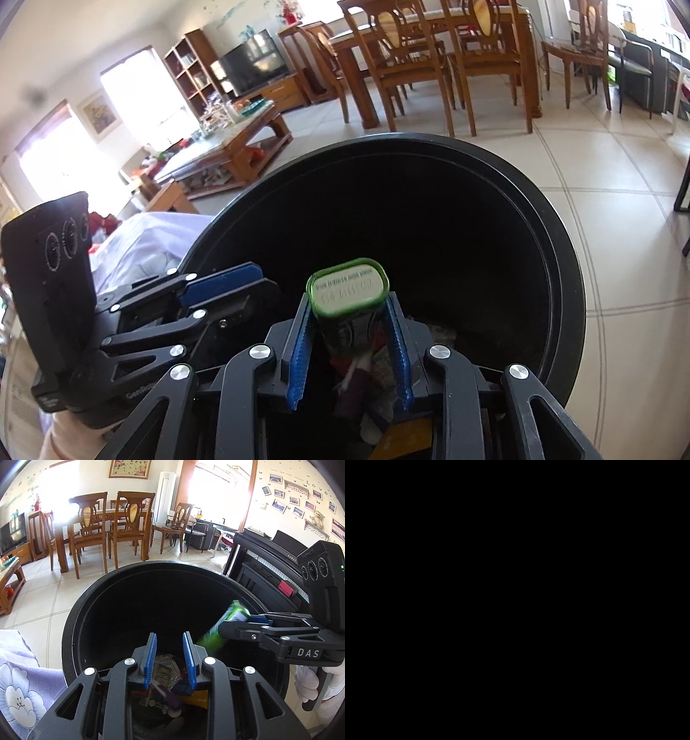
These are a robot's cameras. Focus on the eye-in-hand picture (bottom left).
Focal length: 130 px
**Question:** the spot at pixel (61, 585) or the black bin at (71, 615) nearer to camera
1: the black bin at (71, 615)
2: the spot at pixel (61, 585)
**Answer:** 1

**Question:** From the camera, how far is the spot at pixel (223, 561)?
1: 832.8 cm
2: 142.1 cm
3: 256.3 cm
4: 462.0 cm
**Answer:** 3

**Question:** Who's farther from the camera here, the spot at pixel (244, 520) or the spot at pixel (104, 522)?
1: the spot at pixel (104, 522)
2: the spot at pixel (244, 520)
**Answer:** 2

